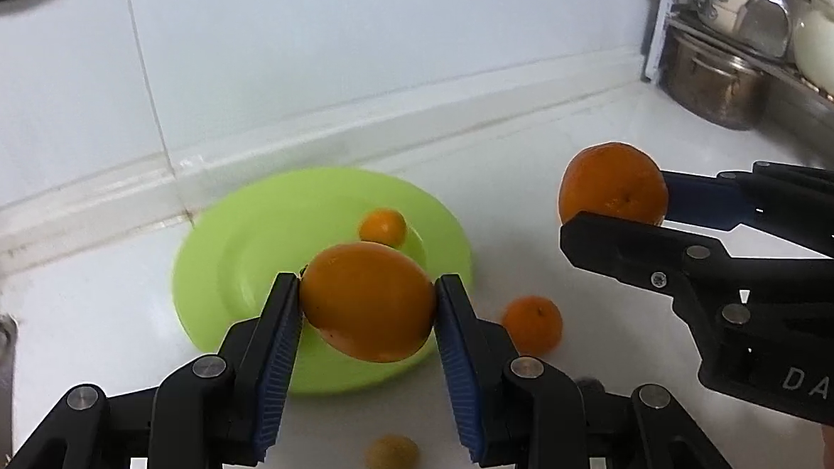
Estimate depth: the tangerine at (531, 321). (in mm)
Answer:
243
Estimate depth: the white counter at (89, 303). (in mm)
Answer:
291
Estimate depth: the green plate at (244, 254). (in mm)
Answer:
329
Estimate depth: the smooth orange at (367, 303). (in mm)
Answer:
108
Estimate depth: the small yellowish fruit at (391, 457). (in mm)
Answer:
188
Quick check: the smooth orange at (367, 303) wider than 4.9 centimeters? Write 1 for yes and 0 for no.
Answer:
0
